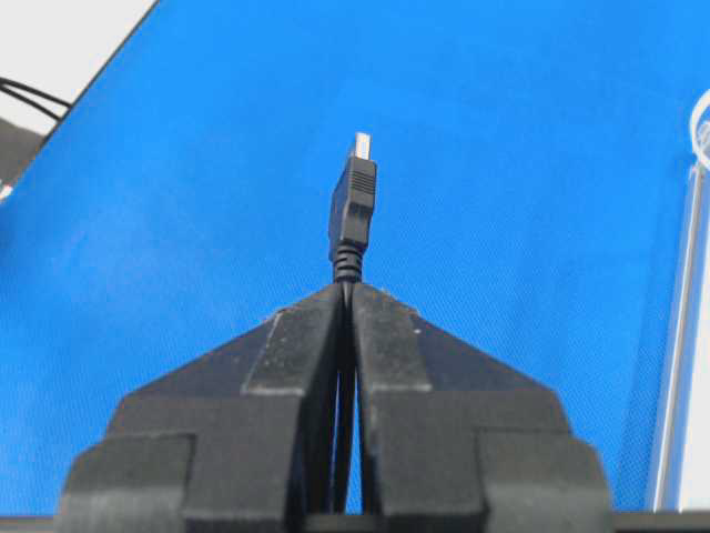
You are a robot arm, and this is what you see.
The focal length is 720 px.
pixel of the plug:
(353, 199)
point (249, 91)–point (191, 347) distance (millimetres):
153
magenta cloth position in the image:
no magenta cloth in this image
